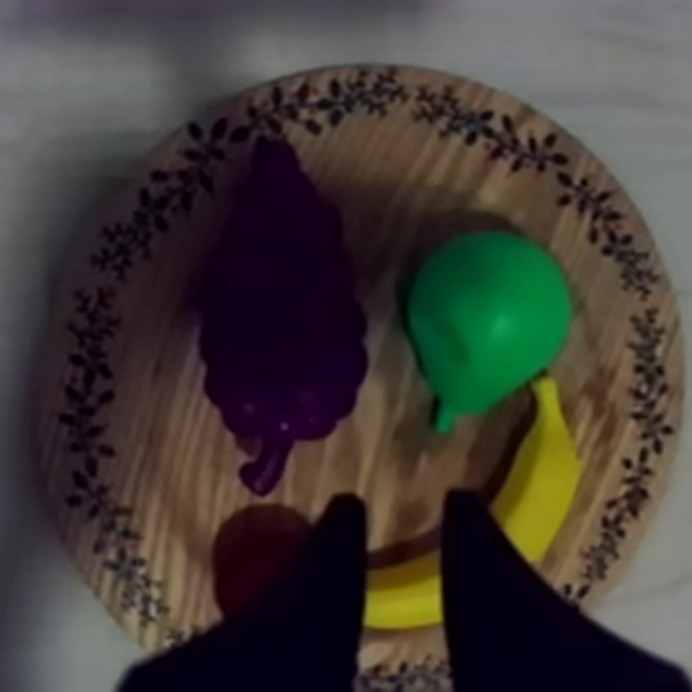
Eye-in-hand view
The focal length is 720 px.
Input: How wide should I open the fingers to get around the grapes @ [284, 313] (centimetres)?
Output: 5.9 centimetres
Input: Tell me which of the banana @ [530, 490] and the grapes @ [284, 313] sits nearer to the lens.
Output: the grapes
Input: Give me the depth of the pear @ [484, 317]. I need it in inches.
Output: 10.3 inches
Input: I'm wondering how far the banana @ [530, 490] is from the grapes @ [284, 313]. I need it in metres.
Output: 0.139 metres
